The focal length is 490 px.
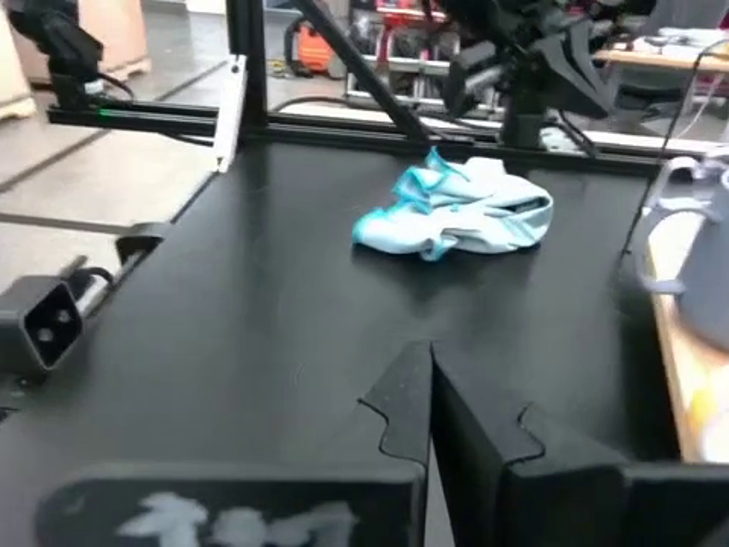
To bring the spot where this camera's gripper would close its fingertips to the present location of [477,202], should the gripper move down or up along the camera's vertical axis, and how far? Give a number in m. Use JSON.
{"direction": "up", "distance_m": 0.085}

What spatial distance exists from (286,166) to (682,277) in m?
0.416

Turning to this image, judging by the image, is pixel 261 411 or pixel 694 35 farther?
pixel 694 35

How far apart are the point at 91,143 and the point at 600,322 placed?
289.0 centimetres

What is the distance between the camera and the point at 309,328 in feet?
1.125

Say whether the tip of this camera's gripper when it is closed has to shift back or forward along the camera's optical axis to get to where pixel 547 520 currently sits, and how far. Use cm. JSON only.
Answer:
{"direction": "back", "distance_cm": 6.1}

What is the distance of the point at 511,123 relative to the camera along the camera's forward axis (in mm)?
623

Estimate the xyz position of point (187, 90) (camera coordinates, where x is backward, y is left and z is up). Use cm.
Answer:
(-330.4, 117.5, 121.8)

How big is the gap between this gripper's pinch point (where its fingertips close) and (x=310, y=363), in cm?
21.6

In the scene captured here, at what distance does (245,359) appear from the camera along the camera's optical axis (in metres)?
0.315

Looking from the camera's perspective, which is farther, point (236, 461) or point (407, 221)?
point (407, 221)

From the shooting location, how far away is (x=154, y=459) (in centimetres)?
25.3

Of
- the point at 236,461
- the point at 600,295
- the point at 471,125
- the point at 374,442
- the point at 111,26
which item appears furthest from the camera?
the point at 111,26

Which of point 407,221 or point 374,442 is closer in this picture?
point 374,442

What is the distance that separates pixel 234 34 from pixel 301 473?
2.070 ft

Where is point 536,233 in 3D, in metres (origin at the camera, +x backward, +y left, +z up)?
(-0.445, -0.158, 0.037)

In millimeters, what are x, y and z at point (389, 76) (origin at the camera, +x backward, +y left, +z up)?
(-2032, -105, 813)

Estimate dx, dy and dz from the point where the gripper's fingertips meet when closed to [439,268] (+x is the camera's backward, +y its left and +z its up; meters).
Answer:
(-0.305, -0.050, 0.024)

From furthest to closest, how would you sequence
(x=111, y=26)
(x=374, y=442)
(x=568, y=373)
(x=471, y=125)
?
(x=111, y=26), (x=471, y=125), (x=568, y=373), (x=374, y=442)

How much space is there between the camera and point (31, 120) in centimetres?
285.7

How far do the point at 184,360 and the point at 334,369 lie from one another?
0.094 m

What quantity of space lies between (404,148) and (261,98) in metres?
0.189

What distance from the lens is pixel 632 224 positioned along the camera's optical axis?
19.53 inches

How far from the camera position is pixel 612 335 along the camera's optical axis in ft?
1.166

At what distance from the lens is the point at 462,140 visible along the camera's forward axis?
0.617m

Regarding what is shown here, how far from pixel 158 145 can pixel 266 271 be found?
102.52 inches

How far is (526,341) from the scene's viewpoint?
0.345m
